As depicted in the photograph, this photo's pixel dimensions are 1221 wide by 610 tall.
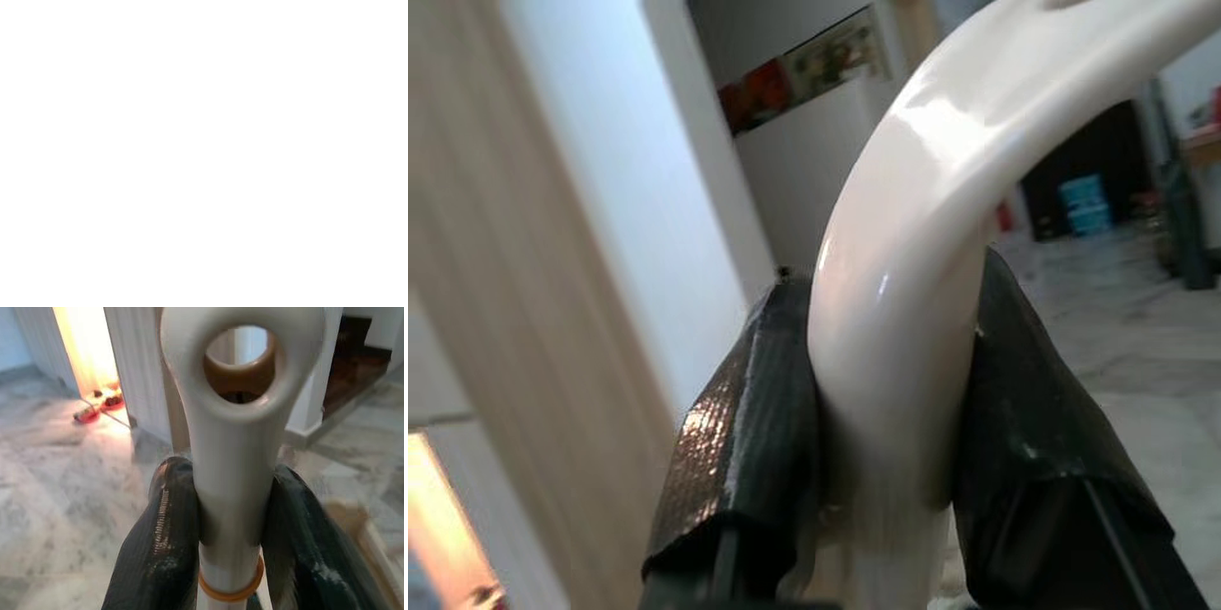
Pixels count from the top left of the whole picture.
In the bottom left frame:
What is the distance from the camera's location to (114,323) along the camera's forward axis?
127.7cm

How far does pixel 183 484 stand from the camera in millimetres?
79

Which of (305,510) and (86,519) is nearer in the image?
(305,510)

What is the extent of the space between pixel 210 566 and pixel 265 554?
26 millimetres

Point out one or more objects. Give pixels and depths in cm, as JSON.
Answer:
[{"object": "broom handle", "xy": [236, 430], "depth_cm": 6.1}]

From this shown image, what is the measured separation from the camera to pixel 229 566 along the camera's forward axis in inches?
3.75

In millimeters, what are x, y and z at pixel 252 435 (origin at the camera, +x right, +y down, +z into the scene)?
(10, -5, 62)

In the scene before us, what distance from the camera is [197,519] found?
7.3 cm

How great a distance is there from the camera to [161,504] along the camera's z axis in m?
0.073

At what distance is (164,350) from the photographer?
6.2 cm

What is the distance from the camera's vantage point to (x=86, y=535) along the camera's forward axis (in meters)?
1.046

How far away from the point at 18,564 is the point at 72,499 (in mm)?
296

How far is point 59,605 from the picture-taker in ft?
2.807

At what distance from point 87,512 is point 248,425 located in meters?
1.175

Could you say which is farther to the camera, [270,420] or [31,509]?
[31,509]

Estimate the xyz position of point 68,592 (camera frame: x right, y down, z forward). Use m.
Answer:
(-0.390, 0.392, 0.883)

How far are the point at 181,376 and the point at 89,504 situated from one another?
1.200 meters

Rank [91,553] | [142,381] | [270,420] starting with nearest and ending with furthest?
[270,420] → [91,553] → [142,381]
